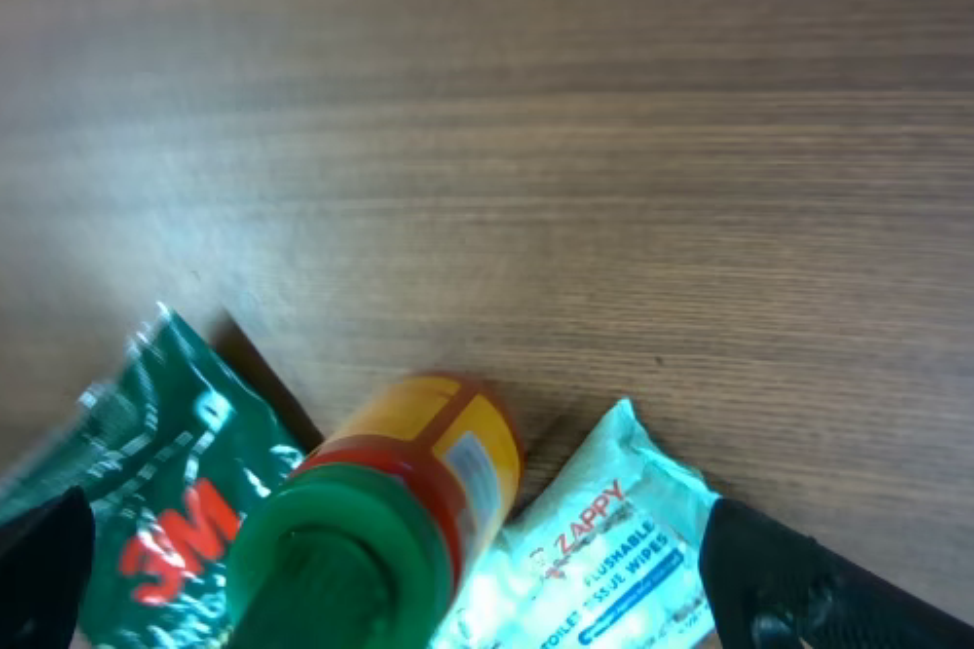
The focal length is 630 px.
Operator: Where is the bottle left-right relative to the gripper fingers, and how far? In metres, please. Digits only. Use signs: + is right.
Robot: -0.007
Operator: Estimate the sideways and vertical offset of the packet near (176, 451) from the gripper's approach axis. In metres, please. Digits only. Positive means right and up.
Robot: (-0.096, -0.103)
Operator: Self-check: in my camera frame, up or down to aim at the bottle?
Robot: down
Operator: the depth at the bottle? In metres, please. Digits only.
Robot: 0.141
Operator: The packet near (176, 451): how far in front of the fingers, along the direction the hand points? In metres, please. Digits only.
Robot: 0.147
